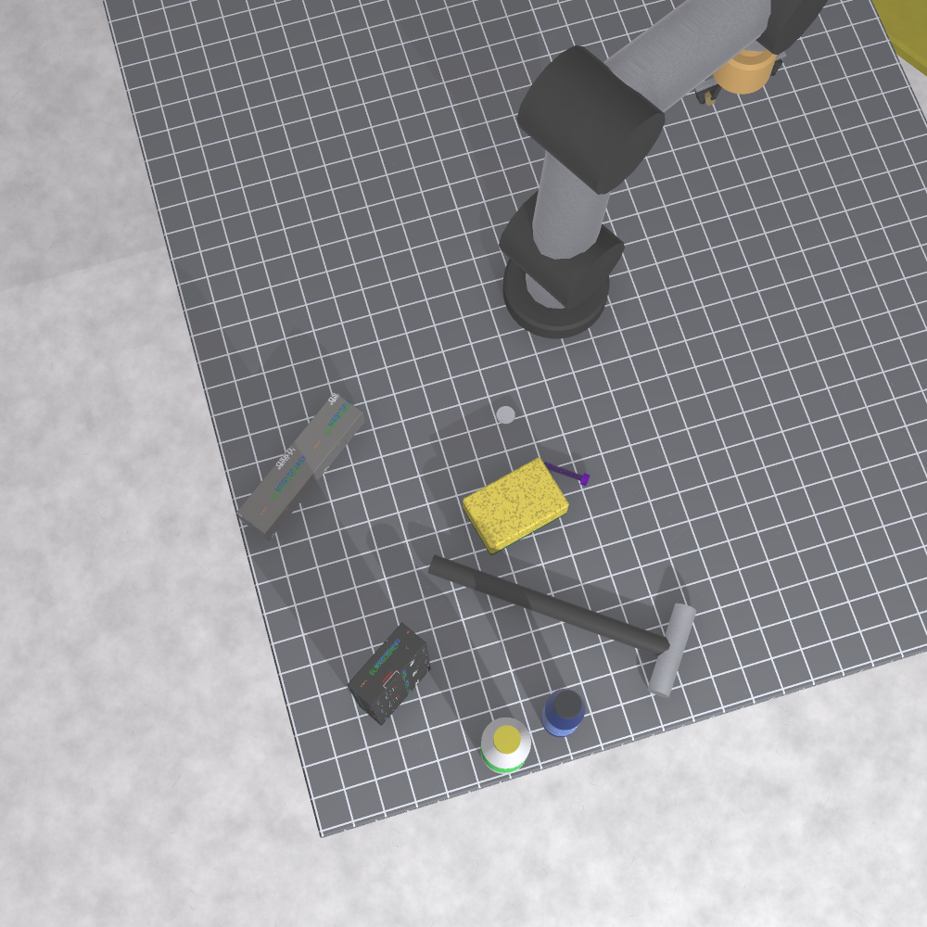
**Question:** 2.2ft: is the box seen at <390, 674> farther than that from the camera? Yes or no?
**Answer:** yes

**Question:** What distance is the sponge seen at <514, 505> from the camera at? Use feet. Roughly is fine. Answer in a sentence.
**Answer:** The camera is 5ft from the sponge seen at <514, 505>.

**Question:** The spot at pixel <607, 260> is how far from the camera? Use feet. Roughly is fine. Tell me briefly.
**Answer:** Approximately 5ft.

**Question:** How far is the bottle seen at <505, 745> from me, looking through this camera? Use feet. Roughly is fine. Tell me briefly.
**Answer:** 5ft or so.

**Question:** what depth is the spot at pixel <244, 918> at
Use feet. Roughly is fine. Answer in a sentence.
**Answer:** Its depth is about 8ft.

